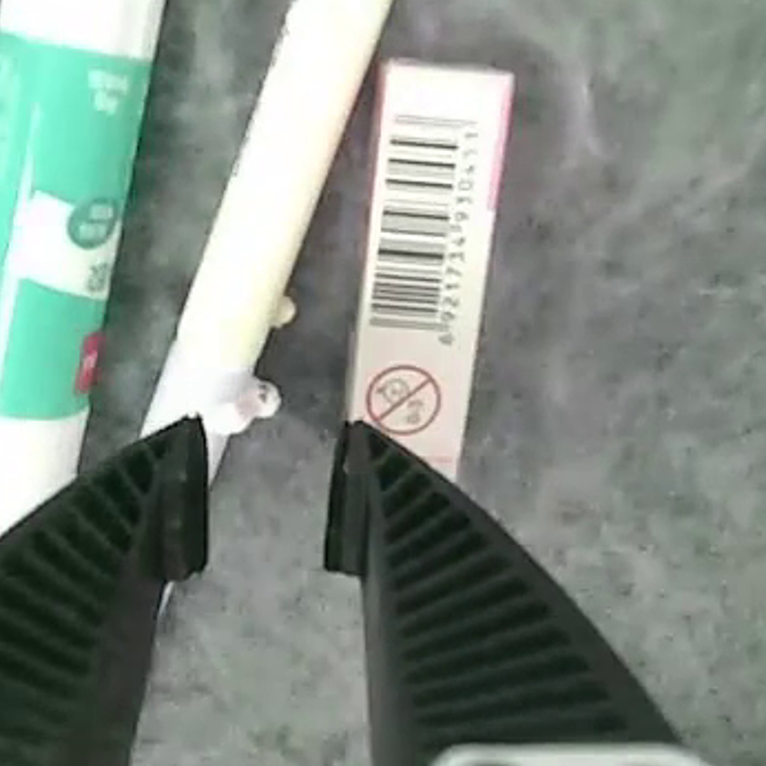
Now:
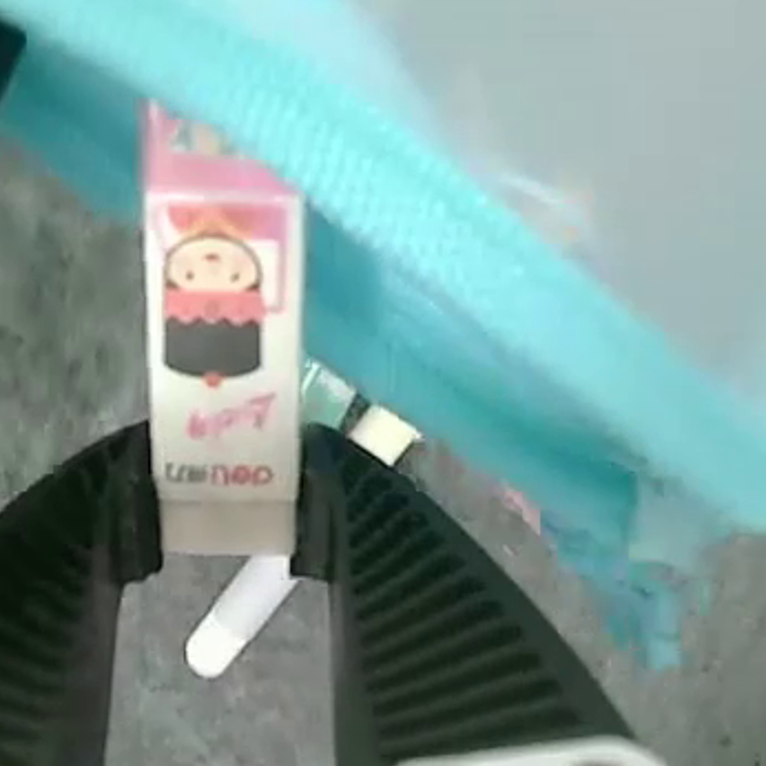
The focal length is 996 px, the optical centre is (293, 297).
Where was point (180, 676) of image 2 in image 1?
out of view
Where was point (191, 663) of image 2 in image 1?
hidden
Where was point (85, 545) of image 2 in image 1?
on the gripper
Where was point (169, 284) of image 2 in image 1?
moved
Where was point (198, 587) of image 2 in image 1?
out of view
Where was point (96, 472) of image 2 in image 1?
on the gripper
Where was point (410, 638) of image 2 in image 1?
on the gripper
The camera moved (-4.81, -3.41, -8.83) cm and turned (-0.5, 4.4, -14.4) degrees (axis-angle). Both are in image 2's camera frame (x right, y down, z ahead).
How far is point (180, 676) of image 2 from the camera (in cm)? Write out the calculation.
Match in image 1: out of view, so can't triangulate
Depth by eye ~ 25.0 cm
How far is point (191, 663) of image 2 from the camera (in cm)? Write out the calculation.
Match in image 1: hidden, so can't triangulate
Depth by eye ~ 24.9 cm
